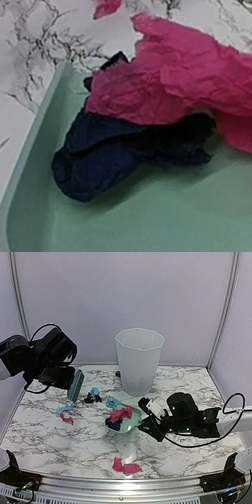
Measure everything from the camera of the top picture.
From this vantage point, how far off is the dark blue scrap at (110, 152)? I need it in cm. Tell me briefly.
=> Close to 14.8 centimeters.
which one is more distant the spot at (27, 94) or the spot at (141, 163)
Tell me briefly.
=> The spot at (27, 94), by depth.
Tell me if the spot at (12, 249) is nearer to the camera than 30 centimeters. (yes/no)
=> Yes
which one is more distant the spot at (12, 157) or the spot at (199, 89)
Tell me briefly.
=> The more distant is the spot at (12, 157).
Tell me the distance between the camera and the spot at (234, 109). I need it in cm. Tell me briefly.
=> Depth: 13.6 centimeters.
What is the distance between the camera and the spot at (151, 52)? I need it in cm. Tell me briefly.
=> About 14.5 centimeters from the camera.
